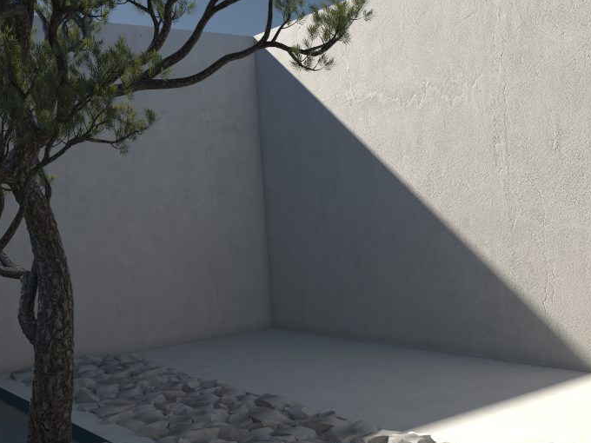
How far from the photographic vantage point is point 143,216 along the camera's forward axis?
652 cm

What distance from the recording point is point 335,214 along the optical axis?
650 centimetres

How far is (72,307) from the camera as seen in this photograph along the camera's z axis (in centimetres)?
309

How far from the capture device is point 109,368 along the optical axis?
221 inches

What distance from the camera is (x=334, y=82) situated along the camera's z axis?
21.0ft

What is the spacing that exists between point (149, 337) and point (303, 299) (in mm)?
1412

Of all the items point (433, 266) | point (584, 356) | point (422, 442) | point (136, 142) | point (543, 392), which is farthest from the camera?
point (136, 142)

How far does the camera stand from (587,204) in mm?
4659

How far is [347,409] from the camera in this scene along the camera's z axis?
13.7 ft

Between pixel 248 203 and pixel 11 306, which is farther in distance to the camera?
pixel 248 203

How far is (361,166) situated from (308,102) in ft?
2.84

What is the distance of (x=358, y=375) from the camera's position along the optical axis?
4985mm

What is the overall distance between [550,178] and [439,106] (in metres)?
1.04

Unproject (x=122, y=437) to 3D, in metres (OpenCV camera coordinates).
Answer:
(-0.89, 1.11, 3.88)

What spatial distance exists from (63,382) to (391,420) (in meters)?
1.72

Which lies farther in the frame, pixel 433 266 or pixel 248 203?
pixel 248 203

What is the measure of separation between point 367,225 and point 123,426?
9.20ft

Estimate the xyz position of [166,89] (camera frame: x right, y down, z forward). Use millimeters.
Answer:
(-1123, -1144, 6698)

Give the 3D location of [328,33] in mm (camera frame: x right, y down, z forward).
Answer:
(114, -642, 2653)

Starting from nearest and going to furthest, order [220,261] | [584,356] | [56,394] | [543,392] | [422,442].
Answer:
[56,394], [422,442], [543,392], [584,356], [220,261]

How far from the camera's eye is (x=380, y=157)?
19.8 feet

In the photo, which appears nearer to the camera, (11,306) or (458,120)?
(458,120)

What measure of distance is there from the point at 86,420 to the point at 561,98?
3.40 m
